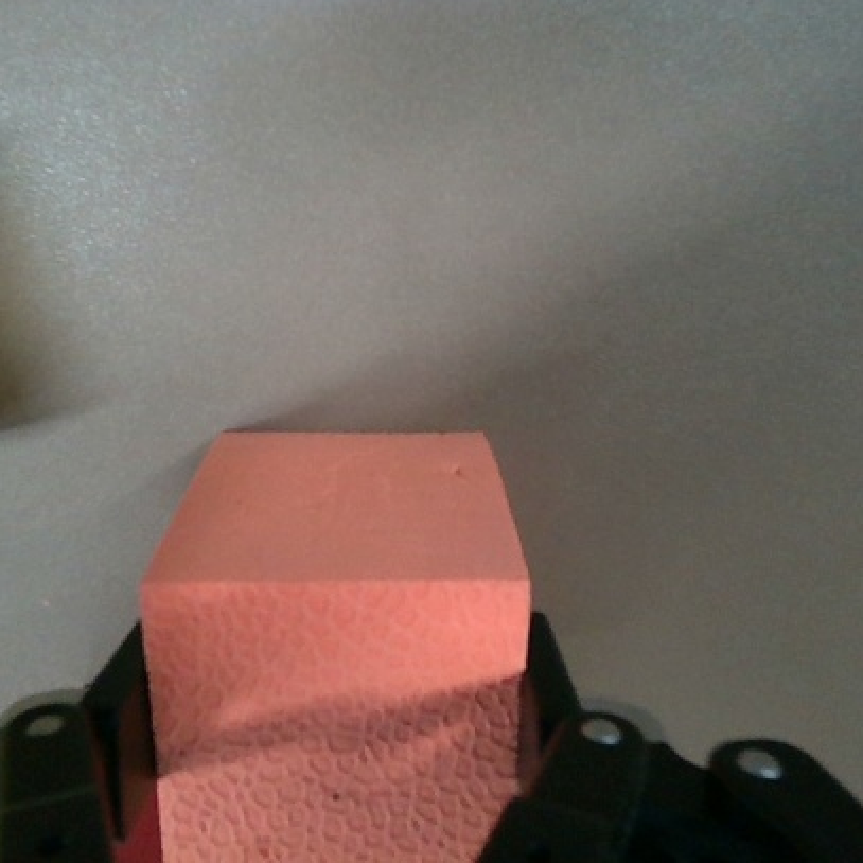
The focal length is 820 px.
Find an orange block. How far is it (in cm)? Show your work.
Pixel: (336, 592)
Endpoints: (147, 647), (524, 647)
Size in the image = 524 − 147 = 377 px
True size ≈ 5.8 cm
Distance from the camera = focal length × true size ÷ size in the image = 820 × 5.8 ÷ 377 = 12.6 cm
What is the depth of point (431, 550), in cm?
13.4
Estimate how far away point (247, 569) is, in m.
0.13
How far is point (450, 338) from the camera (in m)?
0.18
